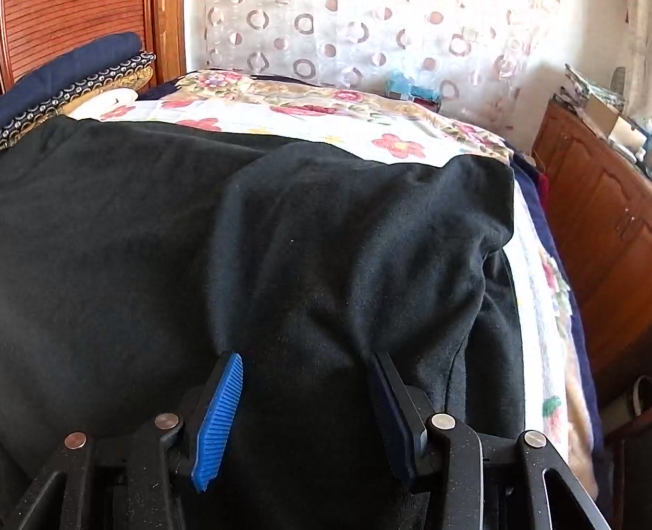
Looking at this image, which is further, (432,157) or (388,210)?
(432,157)

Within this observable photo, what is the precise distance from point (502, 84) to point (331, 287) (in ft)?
6.627

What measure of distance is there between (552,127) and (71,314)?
2120mm

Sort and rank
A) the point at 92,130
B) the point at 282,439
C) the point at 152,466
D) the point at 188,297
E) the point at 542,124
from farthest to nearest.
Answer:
the point at 542,124
the point at 92,130
the point at 188,297
the point at 282,439
the point at 152,466

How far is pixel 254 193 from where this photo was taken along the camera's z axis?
6.58 inches

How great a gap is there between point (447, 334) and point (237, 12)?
2301 millimetres

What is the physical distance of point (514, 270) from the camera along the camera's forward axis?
0.176 metres

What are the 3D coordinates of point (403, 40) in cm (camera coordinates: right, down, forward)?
(46.9, -131.4, 151.7)

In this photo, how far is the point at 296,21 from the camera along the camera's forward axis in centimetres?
156.3

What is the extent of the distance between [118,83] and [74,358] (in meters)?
0.444

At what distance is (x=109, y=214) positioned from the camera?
0.165 metres

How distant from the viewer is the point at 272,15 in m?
1.558

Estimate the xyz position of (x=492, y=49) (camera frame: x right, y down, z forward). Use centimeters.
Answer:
(96.8, -123.6, 136.0)

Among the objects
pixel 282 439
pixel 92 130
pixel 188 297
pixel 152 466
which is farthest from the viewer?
pixel 92 130

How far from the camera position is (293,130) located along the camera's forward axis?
0.291 m

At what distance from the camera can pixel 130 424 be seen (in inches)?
3.71

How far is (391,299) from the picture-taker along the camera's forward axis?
0.130 metres

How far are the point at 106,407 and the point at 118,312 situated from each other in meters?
0.046

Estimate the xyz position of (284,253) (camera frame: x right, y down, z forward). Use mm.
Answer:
(-19, -5, 144)

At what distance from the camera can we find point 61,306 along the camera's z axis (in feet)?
0.393

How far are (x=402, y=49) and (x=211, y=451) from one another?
2.046m

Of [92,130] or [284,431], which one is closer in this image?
[284,431]

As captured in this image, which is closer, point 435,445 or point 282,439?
point 435,445
